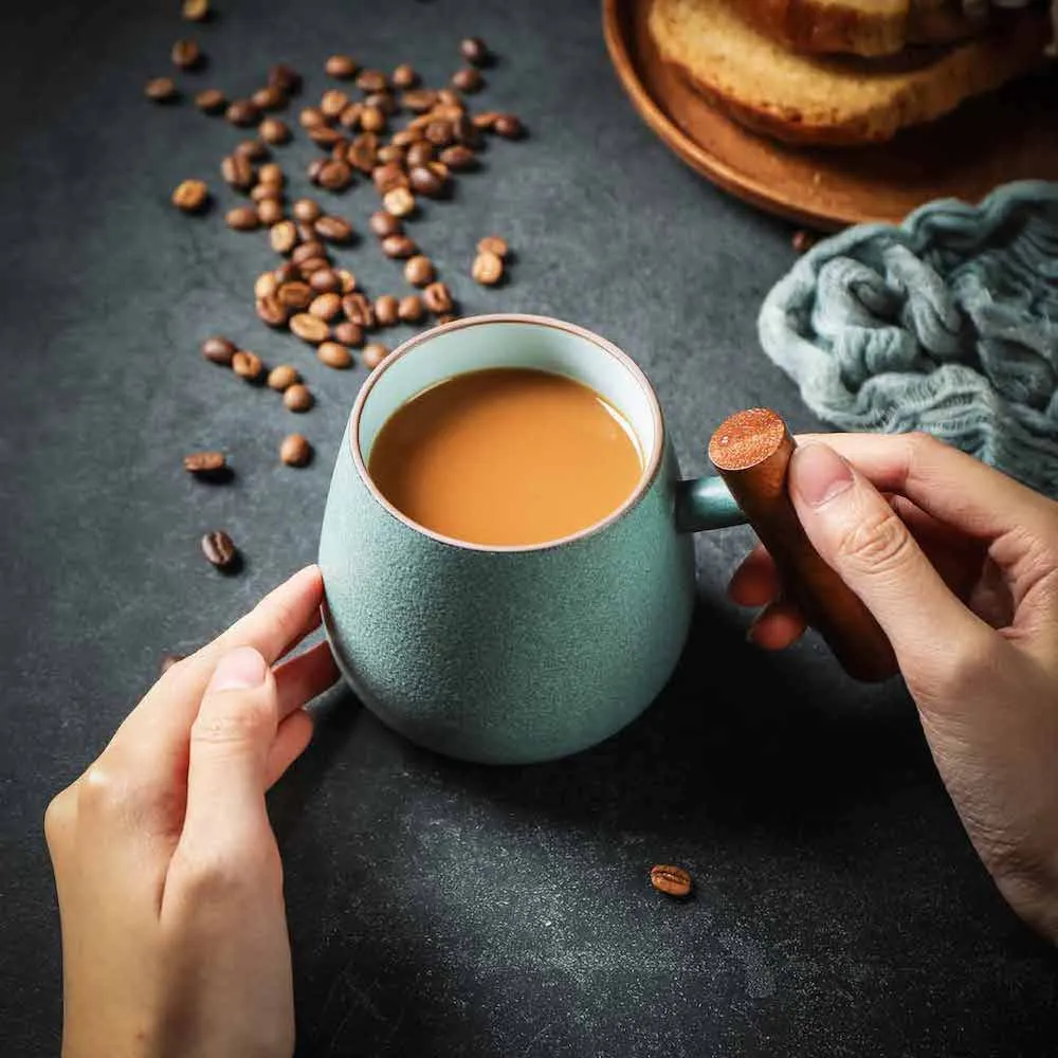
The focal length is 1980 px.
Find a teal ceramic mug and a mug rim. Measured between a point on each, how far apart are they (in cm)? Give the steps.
Teal ceramic mug: at (513, 601), depth ≈ 49.4 cm
Mug rim: at (537, 323), depth ≈ 52.7 cm
Difference in the image plane ≈ 7.3 cm
Depth difference = 52.7 − 49.4 = 3.3 cm
Total distance = √(difference in the image plane² + depth difference²) = √(7.3² + 3.3²) = 8.0 cm
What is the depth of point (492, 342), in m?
0.53
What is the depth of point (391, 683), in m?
0.53
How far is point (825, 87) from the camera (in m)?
0.67
